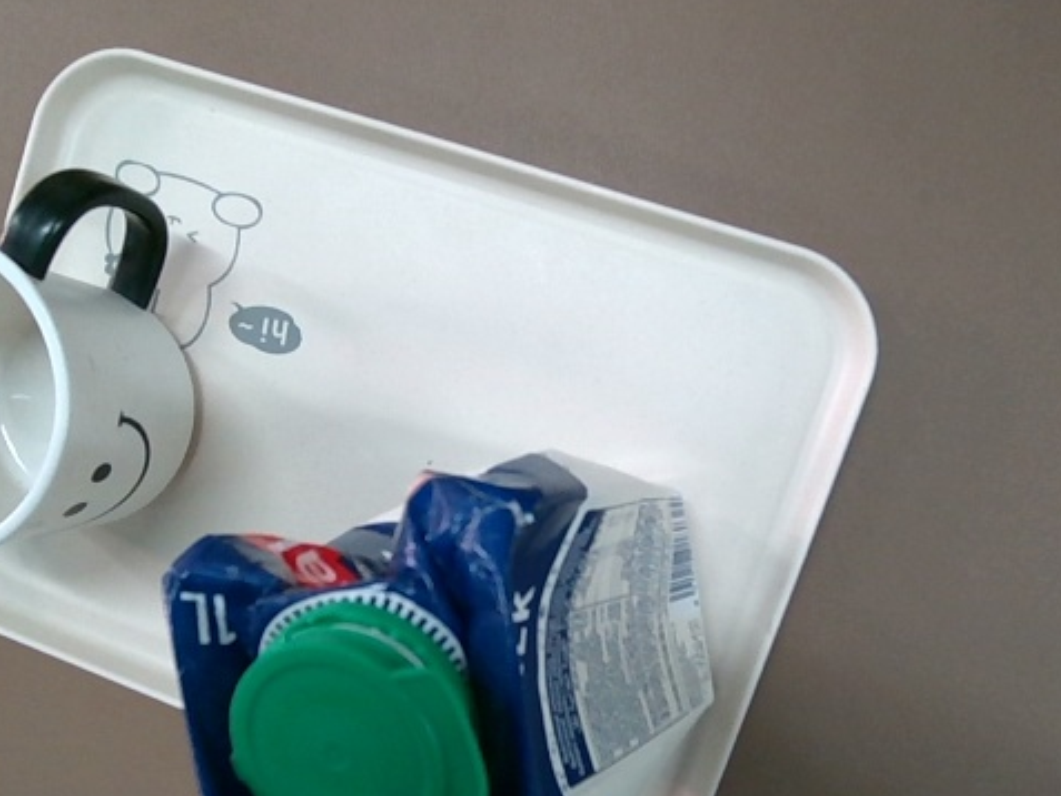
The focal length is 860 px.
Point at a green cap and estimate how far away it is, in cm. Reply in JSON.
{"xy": [359, 754], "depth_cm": 9.6}
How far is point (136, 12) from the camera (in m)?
0.320
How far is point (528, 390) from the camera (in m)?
0.303
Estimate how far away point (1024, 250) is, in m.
0.278
